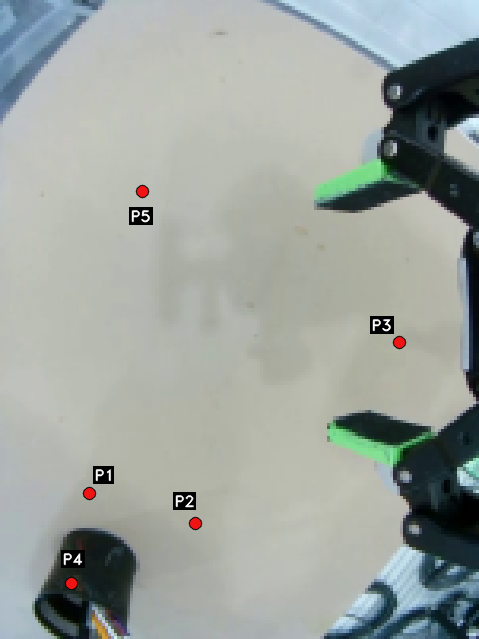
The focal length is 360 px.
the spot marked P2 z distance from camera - 29.9 cm
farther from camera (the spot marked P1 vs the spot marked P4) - the spot marked P1
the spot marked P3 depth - 32.0 cm
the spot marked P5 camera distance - 28.2 cm
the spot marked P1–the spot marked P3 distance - 32.1 cm
